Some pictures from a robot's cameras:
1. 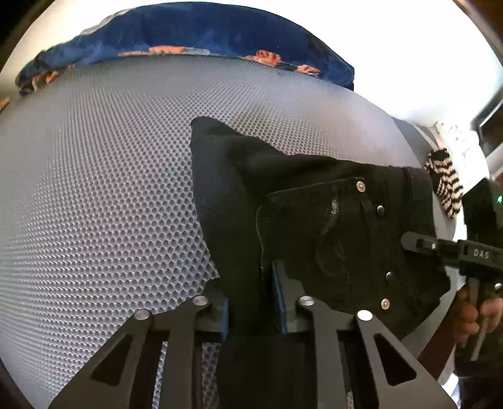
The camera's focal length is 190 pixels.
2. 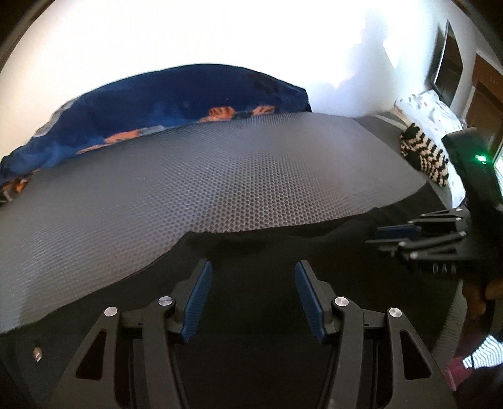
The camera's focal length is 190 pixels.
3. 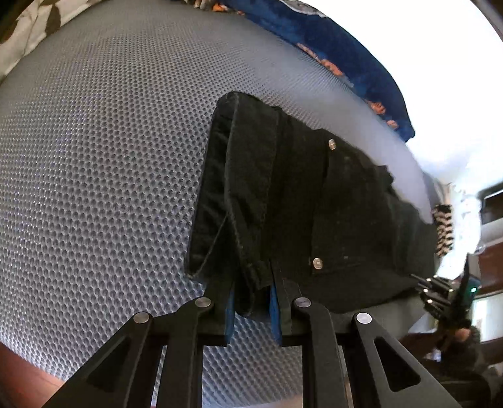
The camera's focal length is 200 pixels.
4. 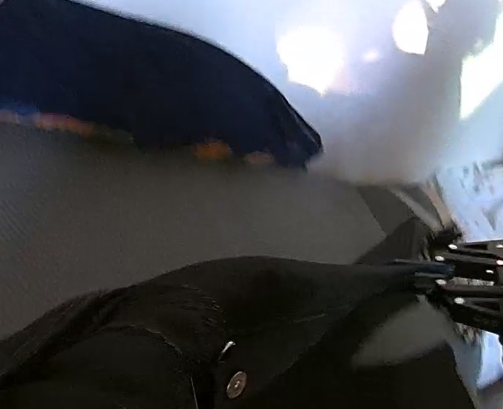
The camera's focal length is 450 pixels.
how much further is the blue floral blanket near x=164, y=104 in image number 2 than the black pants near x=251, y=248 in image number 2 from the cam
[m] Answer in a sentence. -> The blue floral blanket near x=164, y=104 in image number 2 is farther from the camera than the black pants near x=251, y=248 in image number 2 by 0.092 m.
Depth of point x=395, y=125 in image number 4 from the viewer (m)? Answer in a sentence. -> The depth of point x=395, y=125 in image number 4 is 0.891 m.
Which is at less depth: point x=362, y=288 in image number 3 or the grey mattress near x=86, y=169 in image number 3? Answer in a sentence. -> Between point x=362, y=288 in image number 3 and the grey mattress near x=86, y=169 in image number 3, the one closer to the camera is the grey mattress near x=86, y=169 in image number 3.
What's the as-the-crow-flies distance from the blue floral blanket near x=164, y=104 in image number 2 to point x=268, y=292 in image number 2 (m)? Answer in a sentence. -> From the blue floral blanket near x=164, y=104 in image number 2 to point x=268, y=292 in image number 2 it is 0.317 m.
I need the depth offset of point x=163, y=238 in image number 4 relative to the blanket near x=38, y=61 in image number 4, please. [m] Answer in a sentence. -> With the blanket near x=38, y=61 in image number 4 set to zero depth, point x=163, y=238 in image number 4 sits at 0.075 m.
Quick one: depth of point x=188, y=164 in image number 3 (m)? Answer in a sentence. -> Relative to the camera, point x=188, y=164 in image number 3 sits at a depth of 0.157 m.
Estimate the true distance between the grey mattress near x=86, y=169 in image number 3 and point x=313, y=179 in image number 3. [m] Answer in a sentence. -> Between the grey mattress near x=86, y=169 in image number 3 and point x=313, y=179 in image number 3, the distance is 0.192 m.
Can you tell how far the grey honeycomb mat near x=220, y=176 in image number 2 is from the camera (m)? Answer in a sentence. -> The grey honeycomb mat near x=220, y=176 in image number 2 sits 0.252 m from the camera.
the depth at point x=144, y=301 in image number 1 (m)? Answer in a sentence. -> The depth of point x=144, y=301 in image number 1 is 0.108 m.
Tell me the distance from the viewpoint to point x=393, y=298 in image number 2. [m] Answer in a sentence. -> The camera is separated from point x=393, y=298 in image number 2 by 0.138 m.
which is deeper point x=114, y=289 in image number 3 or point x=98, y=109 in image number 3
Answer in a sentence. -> From the camera's viewpoint, the farther of point x=114, y=289 in image number 3 and point x=98, y=109 in image number 3 is point x=98, y=109 in image number 3.
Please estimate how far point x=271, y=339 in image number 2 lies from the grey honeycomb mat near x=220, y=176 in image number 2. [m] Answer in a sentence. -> From point x=271, y=339 in image number 2 to the grey honeycomb mat near x=220, y=176 in image number 2 it is 0.200 m.
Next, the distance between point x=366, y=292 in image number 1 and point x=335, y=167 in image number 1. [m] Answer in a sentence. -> The distance of point x=366, y=292 in image number 1 from point x=335, y=167 in image number 1 is about 0.113 m.
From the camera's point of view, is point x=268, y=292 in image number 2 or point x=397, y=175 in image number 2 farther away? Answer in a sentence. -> Between point x=397, y=175 in image number 2 and point x=268, y=292 in image number 2, the object deeper in the scene is point x=397, y=175 in image number 2.
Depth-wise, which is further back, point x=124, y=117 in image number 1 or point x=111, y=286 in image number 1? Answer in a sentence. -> Of point x=124, y=117 in image number 1 and point x=111, y=286 in image number 1, the one sitting further away is point x=124, y=117 in image number 1.
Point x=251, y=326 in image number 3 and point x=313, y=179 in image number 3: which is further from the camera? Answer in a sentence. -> Of point x=251, y=326 in image number 3 and point x=313, y=179 in image number 3, the one farther from the camera is point x=313, y=179 in image number 3.
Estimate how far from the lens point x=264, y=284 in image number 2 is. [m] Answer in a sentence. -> Relative to the camera, point x=264, y=284 in image number 2 sits at a depth of 0.149 m.
